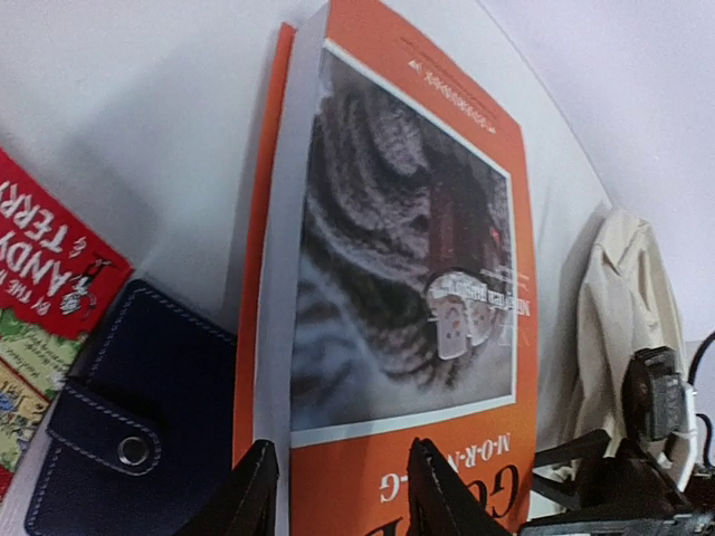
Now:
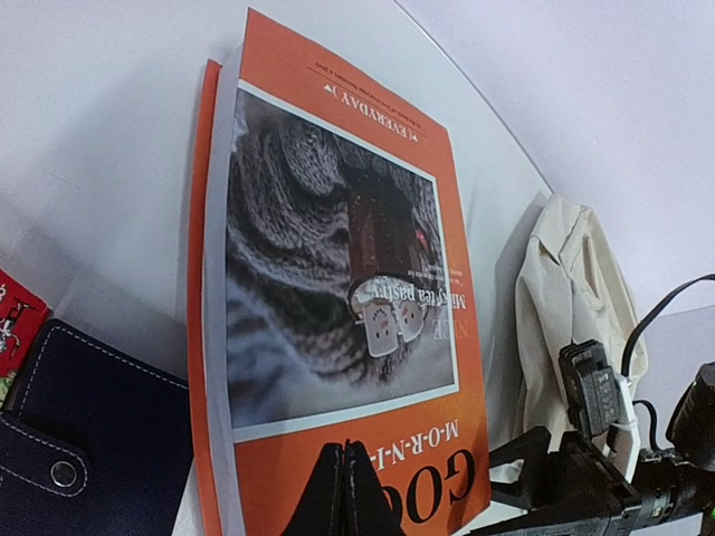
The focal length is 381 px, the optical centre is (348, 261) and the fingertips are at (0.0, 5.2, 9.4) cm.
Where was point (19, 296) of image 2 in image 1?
[100, 252]
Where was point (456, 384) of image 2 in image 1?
[513, 395]
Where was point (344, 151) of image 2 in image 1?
[427, 132]
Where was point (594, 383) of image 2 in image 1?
[663, 387]
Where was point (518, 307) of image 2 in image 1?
[581, 315]
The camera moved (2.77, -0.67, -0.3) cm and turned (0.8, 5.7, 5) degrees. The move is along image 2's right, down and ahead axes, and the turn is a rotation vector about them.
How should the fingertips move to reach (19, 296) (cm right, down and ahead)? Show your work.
Match in image 1: (100, 252)
Lens distortion: too large to triangulate
Depth ≈ 10.4 cm
Right of the camera ≈ -12.2 cm
Down from the camera ≈ 1.3 cm
From the fingertips = (right, down, depth) - fingertips = (-12.2, 1.3, 10.4) - (0.0, 5.2, 9.4) = (-12.2, -3.9, 1.0) cm
Between the fingers? no
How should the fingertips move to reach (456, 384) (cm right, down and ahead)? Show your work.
Match in image 1: (513, 395)
Lens distortion: too large to triangulate
Depth ≈ 20.6 cm
Right of the camera ≈ 6.3 cm
Down from the camera ≈ 7.1 cm
From the fingertips = (right, down, depth) - fingertips = (6.3, 7.1, 20.6) - (0.0, 5.2, 9.4) = (6.3, 1.9, 11.2) cm
Between the fingers? no
